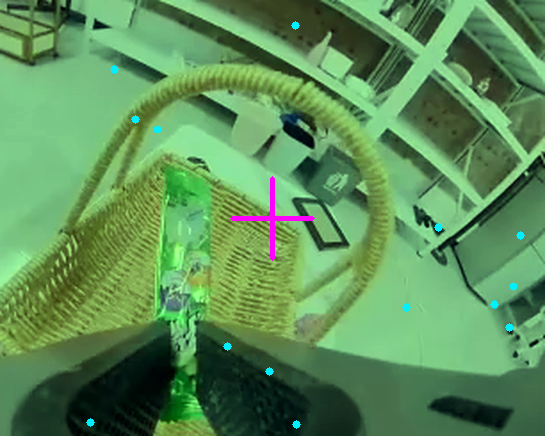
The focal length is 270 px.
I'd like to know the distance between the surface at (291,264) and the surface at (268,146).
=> Approximately 153 cm.
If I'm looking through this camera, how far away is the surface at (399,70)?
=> Approximately 186 cm.
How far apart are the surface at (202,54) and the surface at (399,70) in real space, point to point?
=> Approximately 152 cm.
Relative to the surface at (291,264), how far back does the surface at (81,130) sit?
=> Approximately 76 cm.
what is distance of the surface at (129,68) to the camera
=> Approximately 157 cm.
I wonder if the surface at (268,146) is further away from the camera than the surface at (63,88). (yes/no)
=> Yes.
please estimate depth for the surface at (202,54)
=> Approximately 190 cm.
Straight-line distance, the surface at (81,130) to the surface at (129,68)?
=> Approximately 91 cm.
